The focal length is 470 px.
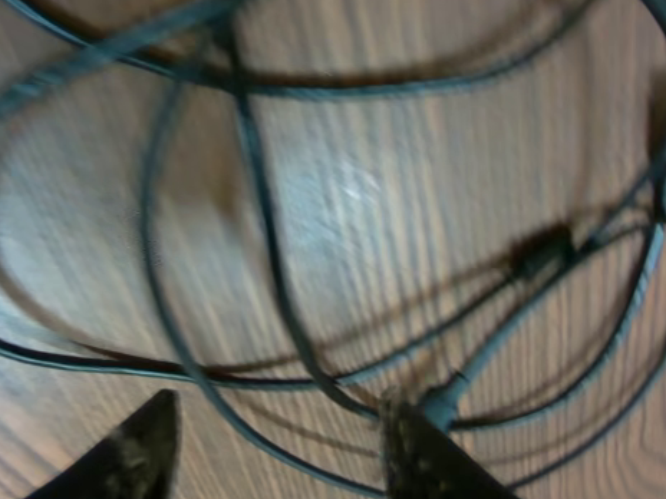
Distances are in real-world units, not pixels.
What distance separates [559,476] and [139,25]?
295 mm

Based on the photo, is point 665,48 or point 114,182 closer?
point 114,182

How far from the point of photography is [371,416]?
200 mm

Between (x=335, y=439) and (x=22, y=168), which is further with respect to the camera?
(x=335, y=439)

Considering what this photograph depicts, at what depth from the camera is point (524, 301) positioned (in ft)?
0.653

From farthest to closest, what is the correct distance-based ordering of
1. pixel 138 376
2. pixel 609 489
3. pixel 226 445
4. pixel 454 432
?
1. pixel 609 489
2. pixel 454 432
3. pixel 226 445
4. pixel 138 376

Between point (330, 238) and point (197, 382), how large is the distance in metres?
0.072

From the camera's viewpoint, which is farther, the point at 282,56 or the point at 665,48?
the point at 665,48

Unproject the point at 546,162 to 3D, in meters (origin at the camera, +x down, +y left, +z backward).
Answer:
(-0.031, -0.076, -0.174)

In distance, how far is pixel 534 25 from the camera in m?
0.151

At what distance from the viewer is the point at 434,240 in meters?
0.174

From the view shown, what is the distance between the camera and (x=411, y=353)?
19.4 cm

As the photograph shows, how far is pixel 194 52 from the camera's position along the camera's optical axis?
124mm

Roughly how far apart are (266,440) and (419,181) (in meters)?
0.121

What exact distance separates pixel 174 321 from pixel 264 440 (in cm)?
6.9

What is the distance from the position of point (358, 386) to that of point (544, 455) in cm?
12.8

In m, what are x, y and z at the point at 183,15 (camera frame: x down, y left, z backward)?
(-0.062, 0.039, -0.119)

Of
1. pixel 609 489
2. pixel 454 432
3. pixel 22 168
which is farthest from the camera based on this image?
pixel 609 489

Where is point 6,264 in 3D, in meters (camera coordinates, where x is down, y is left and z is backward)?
(0.005, 0.099, -0.131)

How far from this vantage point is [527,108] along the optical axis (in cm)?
16.2

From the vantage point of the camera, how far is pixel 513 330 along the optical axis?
20.6cm

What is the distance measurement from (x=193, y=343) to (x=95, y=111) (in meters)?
0.083

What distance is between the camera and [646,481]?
0.971 feet
